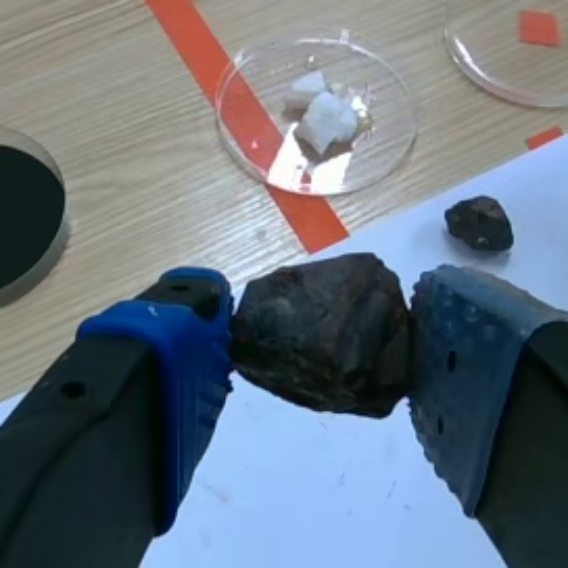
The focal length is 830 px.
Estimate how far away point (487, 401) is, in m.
0.119
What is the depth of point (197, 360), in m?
0.126
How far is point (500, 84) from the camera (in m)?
0.387
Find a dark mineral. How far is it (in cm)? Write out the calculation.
Location: (320, 333)
Edge pixels: (232, 335), (410, 335)
Apparent size = 410 − 232 = 178 px
Actual size ≈ 3.1 cm
Distance from the camera = focal length × actual size ÷ apparent size = 830 × 3.1 ÷ 178 = 14.5 cm
